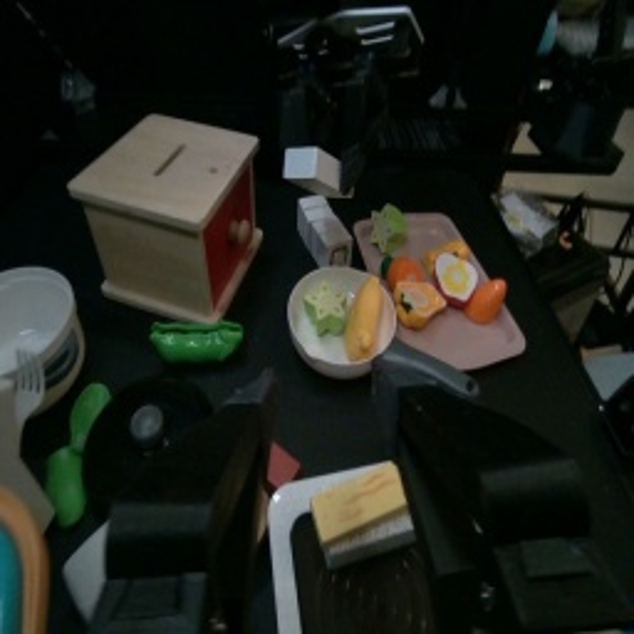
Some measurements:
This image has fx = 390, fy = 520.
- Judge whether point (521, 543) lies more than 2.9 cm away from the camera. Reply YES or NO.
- YES
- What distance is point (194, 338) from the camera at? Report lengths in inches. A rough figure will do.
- 16 in
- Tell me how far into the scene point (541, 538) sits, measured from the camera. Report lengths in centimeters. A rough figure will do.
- 7 cm
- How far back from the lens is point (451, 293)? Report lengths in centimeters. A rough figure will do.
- 50 cm
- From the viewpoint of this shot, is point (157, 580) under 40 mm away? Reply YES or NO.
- NO
